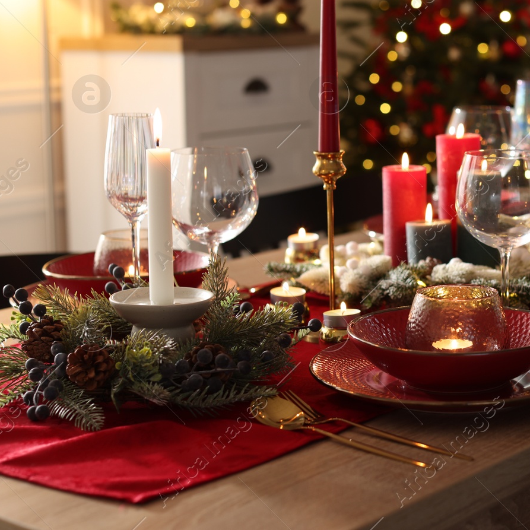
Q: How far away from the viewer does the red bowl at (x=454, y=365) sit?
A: 134 centimetres.
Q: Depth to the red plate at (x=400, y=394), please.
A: 138 centimetres.
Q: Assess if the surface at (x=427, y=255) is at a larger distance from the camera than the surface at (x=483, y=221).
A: Yes.
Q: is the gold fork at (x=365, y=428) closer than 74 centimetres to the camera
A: No.
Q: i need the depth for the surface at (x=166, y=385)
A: 137 centimetres.
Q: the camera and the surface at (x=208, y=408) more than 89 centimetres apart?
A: Yes.
